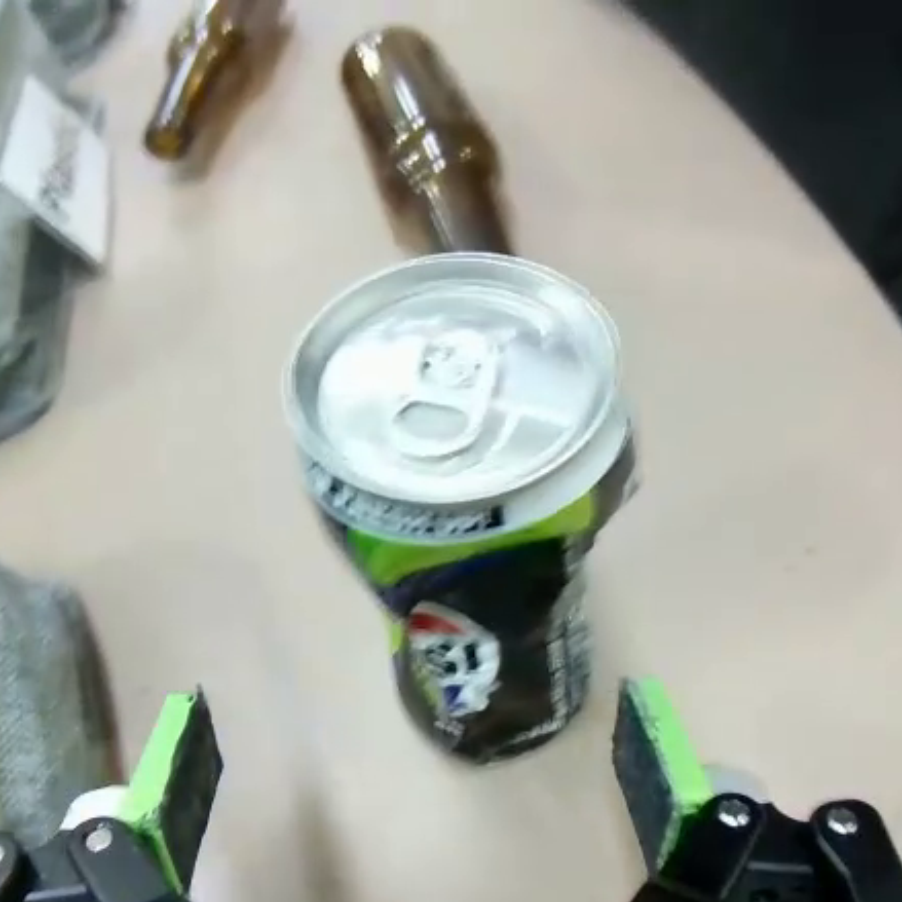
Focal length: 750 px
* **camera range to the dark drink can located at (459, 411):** 116 mm
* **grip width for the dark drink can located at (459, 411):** 50 mm
